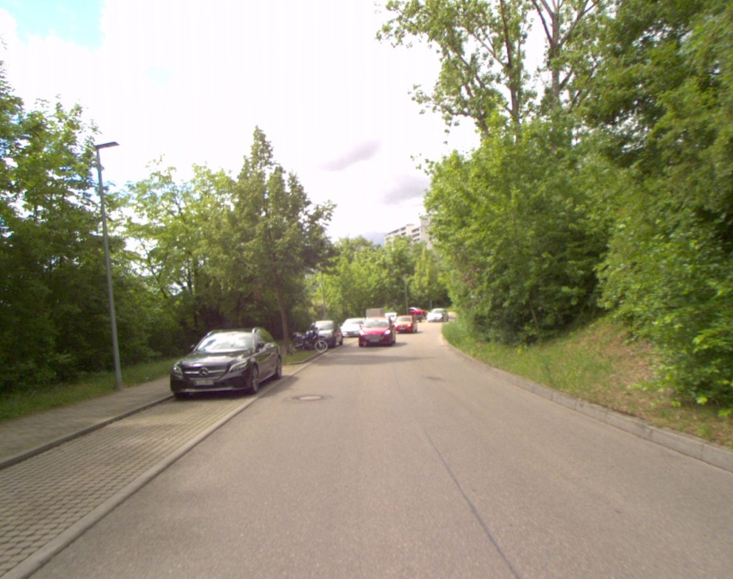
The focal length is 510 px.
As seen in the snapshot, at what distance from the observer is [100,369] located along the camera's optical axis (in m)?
15.5

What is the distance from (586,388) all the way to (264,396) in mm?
6534

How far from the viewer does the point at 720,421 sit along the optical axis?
623cm

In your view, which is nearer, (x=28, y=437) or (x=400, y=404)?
(x=28, y=437)

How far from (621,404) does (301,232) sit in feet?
44.1

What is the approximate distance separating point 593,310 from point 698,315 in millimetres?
6971

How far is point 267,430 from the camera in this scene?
8.00 meters

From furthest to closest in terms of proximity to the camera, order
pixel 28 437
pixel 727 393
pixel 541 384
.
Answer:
pixel 541 384 → pixel 28 437 → pixel 727 393

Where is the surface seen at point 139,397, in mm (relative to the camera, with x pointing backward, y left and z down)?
(-11591, 5342, 2539)

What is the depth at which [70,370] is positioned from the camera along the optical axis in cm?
1341

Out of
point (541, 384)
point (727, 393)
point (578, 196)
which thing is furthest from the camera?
point (578, 196)

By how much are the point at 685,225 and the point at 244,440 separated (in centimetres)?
673

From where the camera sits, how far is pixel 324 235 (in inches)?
806

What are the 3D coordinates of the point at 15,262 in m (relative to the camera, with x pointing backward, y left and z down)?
(-10.67, 7.53, -0.56)

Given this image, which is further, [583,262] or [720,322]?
[583,262]

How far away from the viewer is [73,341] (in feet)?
46.3

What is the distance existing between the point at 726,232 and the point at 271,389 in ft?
31.4

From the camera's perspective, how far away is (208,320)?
2701 centimetres

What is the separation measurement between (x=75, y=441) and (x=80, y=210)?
9808 millimetres

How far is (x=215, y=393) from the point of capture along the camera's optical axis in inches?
409

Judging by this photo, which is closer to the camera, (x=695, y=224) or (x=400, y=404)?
(x=695, y=224)

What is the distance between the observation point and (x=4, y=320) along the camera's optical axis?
34.6 ft

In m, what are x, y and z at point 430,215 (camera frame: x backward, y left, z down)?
(-20.19, -2.35, -2.76)
